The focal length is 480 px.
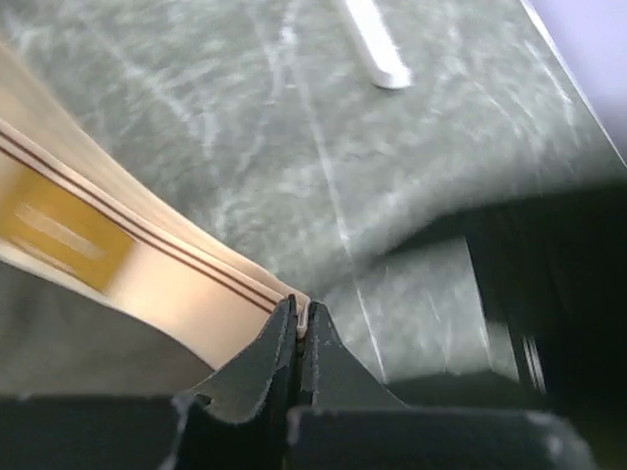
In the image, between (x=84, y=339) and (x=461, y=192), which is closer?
(x=84, y=339)

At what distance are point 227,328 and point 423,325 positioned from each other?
0.314 meters

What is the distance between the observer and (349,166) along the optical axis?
0.461 m

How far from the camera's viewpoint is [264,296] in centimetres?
17.1

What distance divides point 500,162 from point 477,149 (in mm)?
34

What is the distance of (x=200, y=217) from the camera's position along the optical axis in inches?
15.27

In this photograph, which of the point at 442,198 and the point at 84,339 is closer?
the point at 84,339

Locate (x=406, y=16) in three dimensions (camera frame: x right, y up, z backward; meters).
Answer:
(0.105, 0.246, -0.546)

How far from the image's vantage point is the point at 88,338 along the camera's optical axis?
334mm

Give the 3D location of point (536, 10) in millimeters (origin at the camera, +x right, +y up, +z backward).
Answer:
(309, 310, -663)

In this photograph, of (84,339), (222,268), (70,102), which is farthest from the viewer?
(70,102)

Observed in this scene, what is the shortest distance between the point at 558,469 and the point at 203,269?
16.1cm

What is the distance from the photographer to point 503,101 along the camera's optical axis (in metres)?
0.581

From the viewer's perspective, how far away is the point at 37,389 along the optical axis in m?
0.313

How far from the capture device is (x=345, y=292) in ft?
1.397

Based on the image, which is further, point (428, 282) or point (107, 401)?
point (428, 282)

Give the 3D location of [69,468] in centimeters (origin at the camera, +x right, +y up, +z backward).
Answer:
(-1.6, -1.5, -3.1)

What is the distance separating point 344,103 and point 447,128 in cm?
12.8

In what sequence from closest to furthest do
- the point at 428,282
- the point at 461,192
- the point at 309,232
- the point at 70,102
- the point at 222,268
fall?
the point at 222,268 → the point at 70,102 → the point at 309,232 → the point at 428,282 → the point at 461,192

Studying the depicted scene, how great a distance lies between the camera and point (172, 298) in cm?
18.0

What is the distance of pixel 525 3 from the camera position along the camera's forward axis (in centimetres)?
65.2

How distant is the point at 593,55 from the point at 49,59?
68.4 cm

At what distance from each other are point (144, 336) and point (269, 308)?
21.5cm
